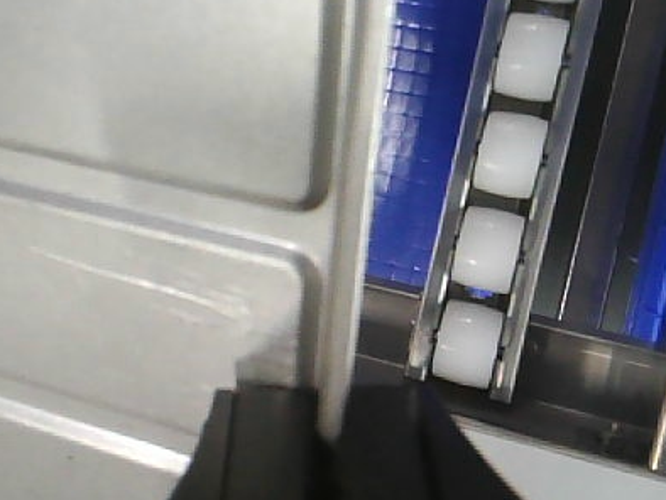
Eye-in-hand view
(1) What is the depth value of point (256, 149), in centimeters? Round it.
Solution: 12 cm
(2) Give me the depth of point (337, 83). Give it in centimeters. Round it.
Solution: 12 cm
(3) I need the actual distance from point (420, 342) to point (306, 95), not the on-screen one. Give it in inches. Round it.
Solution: 8 in
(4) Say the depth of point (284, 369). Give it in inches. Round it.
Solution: 5 in
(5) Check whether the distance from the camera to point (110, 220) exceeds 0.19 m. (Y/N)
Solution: N
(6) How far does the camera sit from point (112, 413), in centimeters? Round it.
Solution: 15 cm
